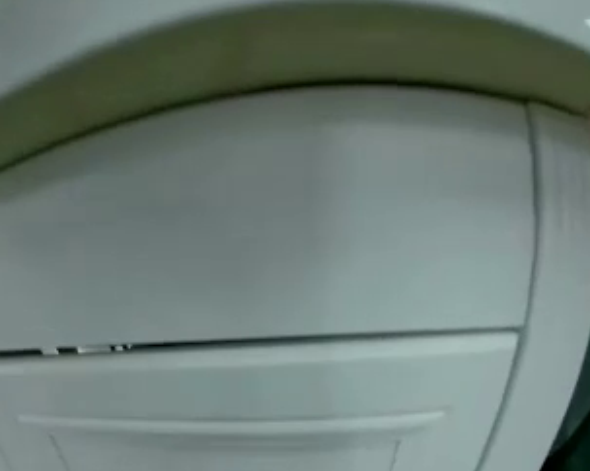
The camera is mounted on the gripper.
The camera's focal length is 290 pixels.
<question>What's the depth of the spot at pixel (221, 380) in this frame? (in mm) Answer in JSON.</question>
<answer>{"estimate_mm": 101}</answer>
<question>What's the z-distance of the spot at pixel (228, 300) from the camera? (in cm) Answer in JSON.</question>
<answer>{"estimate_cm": 10.2}</answer>
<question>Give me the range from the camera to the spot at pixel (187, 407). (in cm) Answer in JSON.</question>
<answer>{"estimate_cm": 10.0}</answer>
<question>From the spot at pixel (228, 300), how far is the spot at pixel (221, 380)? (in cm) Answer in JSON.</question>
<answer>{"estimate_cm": 3.3}</answer>
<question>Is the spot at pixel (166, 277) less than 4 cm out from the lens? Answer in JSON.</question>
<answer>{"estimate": false}</answer>
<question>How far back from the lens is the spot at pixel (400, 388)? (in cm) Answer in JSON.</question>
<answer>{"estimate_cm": 10.9}</answer>
